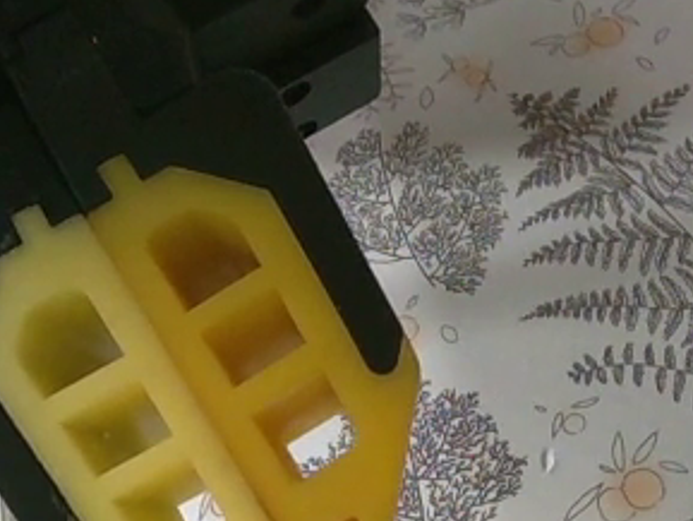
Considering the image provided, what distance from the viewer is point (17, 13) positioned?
0.107 m

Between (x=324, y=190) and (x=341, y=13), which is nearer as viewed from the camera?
(x=324, y=190)

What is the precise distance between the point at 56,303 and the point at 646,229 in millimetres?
201

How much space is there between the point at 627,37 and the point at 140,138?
0.239m

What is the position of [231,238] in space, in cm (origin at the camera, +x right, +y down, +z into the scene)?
(-1.4, -0.2, 11.1)

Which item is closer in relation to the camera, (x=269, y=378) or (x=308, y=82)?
(x=269, y=378)

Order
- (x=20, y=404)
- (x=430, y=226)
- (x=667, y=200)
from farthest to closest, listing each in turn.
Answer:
(x=430, y=226), (x=667, y=200), (x=20, y=404)

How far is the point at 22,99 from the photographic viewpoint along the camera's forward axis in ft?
0.348

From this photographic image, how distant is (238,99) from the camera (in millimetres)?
108

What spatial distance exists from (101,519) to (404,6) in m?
0.275

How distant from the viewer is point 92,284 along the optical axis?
106 mm

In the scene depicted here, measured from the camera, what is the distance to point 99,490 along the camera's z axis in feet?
0.351

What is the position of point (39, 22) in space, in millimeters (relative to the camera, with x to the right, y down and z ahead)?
(-34, -26, 107)

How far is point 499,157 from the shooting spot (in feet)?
0.976

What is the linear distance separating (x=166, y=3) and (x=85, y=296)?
3.5 cm

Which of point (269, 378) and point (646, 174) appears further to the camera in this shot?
point (646, 174)

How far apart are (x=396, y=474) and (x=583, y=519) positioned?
0.133 m

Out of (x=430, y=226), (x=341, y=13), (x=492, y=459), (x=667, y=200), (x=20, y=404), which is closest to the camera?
(x=20, y=404)

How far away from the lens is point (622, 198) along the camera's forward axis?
276 mm

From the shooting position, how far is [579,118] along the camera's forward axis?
0.297 metres

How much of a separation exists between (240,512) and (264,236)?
1.27 inches

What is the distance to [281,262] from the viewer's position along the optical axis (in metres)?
0.109

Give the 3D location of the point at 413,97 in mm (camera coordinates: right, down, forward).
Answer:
(23, -54, 323)
